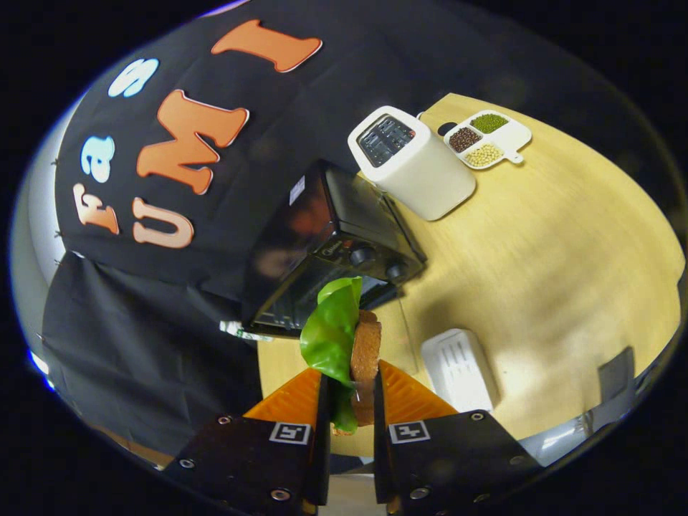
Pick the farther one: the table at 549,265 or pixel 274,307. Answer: pixel 274,307
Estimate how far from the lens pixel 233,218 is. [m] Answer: about 0.775 m
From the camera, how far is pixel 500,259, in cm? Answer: about 28.2 cm
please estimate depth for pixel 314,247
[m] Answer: about 0.280 m
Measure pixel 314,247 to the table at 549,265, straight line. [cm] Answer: about 31.0 cm
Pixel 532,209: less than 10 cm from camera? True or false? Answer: false
